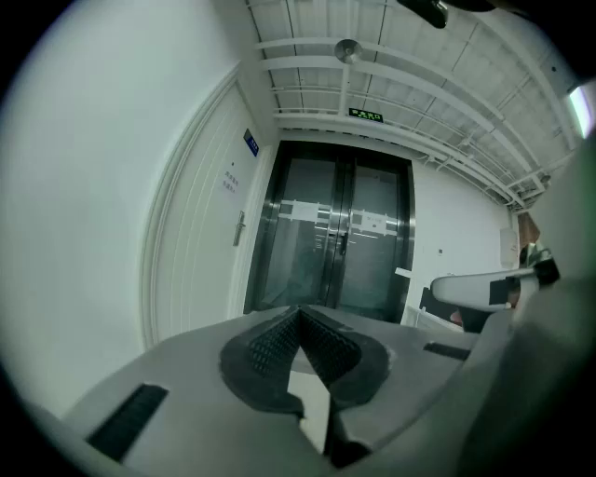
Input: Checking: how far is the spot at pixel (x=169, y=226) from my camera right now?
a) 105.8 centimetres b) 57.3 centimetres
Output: b
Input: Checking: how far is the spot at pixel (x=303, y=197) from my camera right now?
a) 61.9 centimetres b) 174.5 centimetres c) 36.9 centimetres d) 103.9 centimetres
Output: b
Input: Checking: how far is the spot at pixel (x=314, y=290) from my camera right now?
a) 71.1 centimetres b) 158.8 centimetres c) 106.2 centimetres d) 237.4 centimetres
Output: b
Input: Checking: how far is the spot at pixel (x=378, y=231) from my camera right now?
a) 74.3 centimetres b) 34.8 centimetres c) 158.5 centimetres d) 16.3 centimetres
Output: c
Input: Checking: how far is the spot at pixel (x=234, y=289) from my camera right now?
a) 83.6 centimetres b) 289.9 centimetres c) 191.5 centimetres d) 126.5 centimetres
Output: d
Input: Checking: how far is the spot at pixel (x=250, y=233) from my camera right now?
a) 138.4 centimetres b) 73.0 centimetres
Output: a
